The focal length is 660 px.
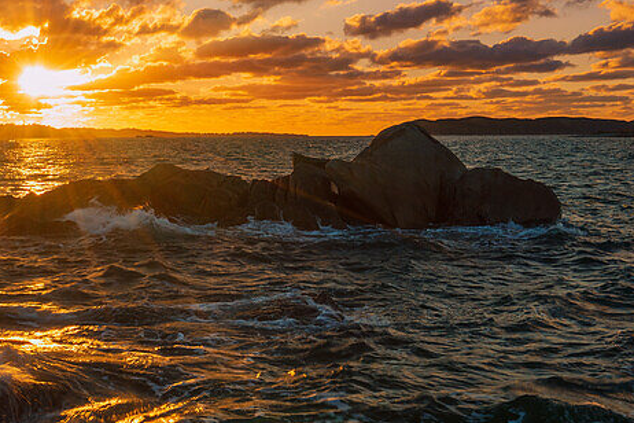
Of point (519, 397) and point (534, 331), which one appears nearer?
point (519, 397)

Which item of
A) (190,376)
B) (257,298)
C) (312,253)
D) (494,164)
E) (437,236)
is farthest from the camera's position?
(494,164)

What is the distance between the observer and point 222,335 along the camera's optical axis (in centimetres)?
1018

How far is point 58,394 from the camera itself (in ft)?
22.1

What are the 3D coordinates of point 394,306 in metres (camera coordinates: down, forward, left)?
(1.85, 13.02, -1.37)

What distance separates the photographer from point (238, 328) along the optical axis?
1071 centimetres

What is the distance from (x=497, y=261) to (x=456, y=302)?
5.45 metres

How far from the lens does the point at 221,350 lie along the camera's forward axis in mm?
9317

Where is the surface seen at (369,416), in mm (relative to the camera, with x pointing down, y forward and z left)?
(2240, 7254, -547)

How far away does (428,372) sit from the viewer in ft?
29.7

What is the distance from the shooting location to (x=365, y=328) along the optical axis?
441 inches

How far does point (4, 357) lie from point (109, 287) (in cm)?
579

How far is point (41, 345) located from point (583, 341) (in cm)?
829

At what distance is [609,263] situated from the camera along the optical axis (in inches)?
736

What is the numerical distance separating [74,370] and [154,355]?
146 cm

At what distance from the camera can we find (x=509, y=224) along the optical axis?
25.1 meters

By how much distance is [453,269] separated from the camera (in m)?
17.3

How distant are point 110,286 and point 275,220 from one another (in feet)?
37.4

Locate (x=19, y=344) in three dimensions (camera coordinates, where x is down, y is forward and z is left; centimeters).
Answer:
(186, 863, 421)

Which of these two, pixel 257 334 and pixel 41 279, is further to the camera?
pixel 41 279

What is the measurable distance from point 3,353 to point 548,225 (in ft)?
69.8

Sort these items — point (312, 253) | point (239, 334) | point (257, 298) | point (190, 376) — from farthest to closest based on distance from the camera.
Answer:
point (312, 253) → point (257, 298) → point (239, 334) → point (190, 376)
